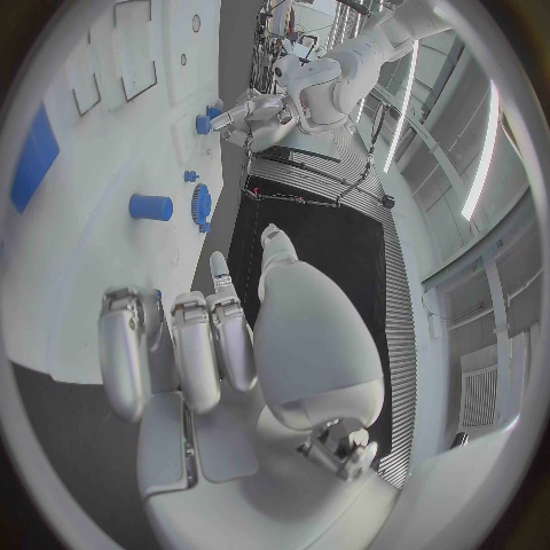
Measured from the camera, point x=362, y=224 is 128.4 cm away.
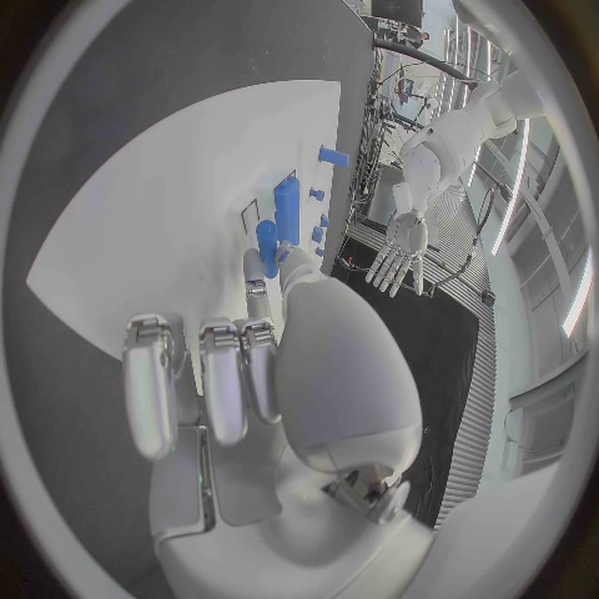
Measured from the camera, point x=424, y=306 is 104.1 cm away.
